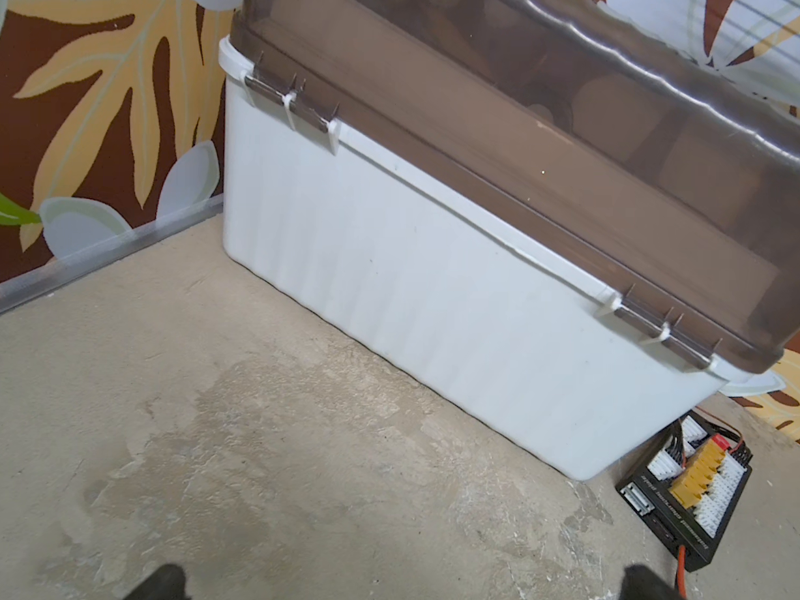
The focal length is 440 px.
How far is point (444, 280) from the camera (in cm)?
25.3
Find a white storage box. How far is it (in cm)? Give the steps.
Pixel: (577, 368)
Endpoints: (227, 85), (703, 398)
Size in the image = √((703 - 227)² + (398 - 85)²) = 570 px
Physical size ≈ 30.1 cm
Depth = focal length · physical size / size in the image = 440 · 30.1 / 570 = 23.2 cm
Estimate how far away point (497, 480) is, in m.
0.290
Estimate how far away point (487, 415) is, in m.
0.302
